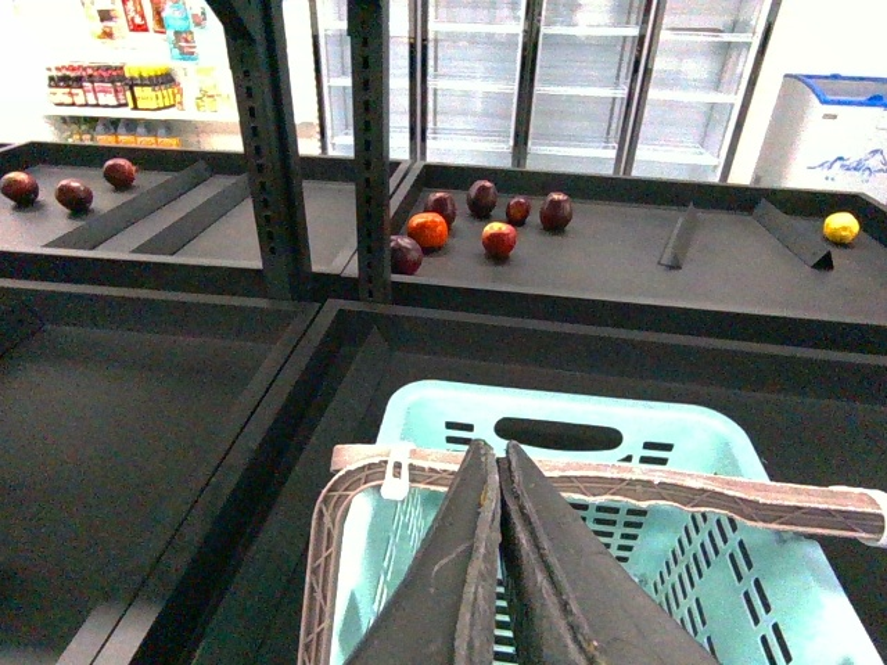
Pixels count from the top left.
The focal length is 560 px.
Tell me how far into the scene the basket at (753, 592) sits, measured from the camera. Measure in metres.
0.367
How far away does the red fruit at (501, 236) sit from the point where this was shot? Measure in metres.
1.161
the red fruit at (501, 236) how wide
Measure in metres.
0.073
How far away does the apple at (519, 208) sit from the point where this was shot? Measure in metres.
1.333
